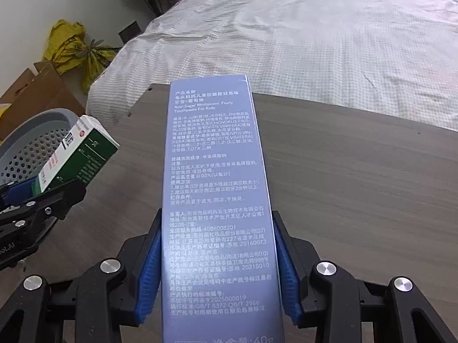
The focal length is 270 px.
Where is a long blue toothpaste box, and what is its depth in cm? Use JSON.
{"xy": [222, 295], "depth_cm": 8.5}
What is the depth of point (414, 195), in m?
0.161
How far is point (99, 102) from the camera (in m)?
0.609
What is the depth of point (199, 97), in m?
0.134
